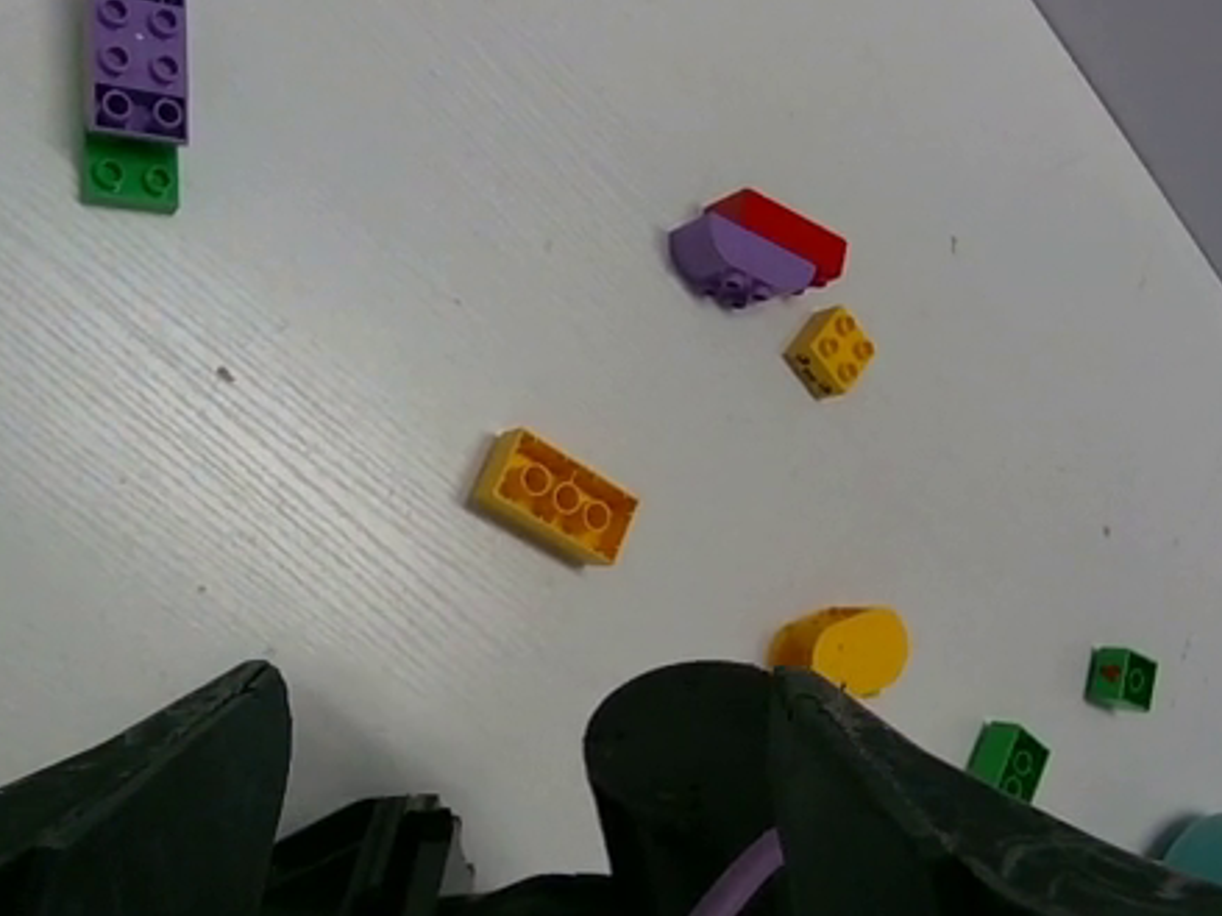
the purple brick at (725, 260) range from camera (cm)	48.6
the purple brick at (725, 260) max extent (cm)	5.9
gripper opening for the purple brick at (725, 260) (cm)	3.5
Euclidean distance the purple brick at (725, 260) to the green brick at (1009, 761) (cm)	31.3
